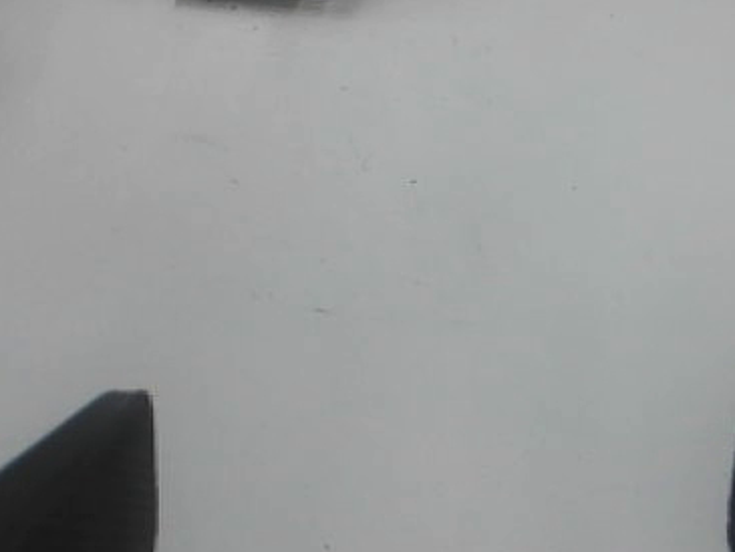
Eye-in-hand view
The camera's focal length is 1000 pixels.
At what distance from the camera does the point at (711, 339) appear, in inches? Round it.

16 inches.

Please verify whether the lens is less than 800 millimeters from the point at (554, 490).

Yes.

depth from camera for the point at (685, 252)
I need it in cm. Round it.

44 centimeters.

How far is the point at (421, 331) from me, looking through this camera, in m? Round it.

0.42 meters.

